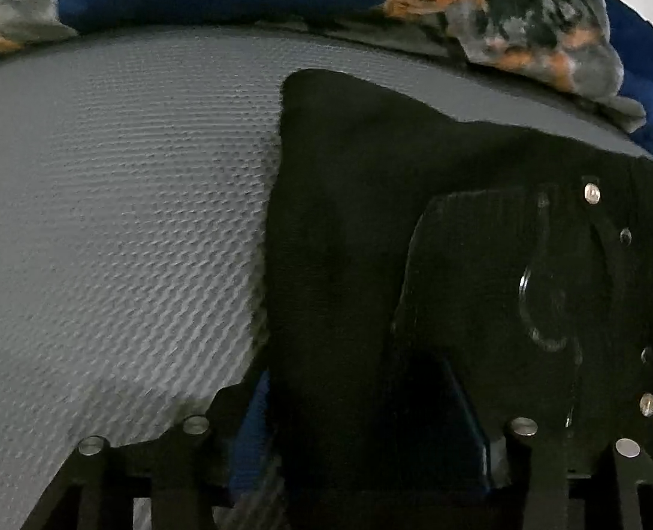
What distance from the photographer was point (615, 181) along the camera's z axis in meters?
0.15

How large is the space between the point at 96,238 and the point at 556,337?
202 mm

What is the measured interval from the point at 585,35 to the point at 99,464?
386 mm

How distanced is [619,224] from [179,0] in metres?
0.32

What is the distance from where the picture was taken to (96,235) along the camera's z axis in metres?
0.15

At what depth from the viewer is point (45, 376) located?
0.12 metres

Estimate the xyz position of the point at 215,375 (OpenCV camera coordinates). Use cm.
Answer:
(-4.2, 4.1, 13.1)

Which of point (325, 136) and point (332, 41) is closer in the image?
point (325, 136)

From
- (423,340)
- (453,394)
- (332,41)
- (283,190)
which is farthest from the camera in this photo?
(332,41)

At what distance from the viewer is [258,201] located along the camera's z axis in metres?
0.17

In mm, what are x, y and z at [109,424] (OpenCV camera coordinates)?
(-83, 60, 115)

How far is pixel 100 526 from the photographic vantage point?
0.160 ft

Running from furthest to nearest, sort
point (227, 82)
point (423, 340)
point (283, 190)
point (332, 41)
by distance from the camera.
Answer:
point (332, 41) → point (227, 82) → point (283, 190) → point (423, 340)

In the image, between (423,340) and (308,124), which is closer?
(423,340)

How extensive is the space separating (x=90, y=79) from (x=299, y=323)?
0.23 metres

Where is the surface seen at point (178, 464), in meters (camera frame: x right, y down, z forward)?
(-0.032, 0.042, 0.066)

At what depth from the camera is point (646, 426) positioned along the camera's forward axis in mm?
108

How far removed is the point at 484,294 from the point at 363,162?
0.222ft

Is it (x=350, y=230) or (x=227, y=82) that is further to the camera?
(x=227, y=82)

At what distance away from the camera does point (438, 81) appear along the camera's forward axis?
0.25 m

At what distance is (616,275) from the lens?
134 millimetres

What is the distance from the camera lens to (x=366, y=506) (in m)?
0.10

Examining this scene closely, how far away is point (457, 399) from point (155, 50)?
28.6 cm
